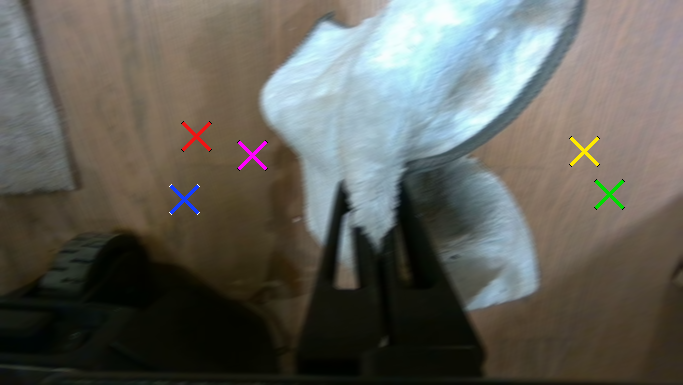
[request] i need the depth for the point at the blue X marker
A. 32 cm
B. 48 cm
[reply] B.
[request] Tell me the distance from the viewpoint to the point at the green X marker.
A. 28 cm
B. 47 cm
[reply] B.
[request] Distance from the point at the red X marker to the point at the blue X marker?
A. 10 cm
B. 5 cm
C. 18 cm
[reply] A.
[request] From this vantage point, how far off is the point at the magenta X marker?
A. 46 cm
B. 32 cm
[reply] A.
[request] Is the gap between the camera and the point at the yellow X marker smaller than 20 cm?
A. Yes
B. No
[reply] B.
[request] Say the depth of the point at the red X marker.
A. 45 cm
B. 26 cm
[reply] A.
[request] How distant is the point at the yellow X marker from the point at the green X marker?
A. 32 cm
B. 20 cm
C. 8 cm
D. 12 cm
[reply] C.
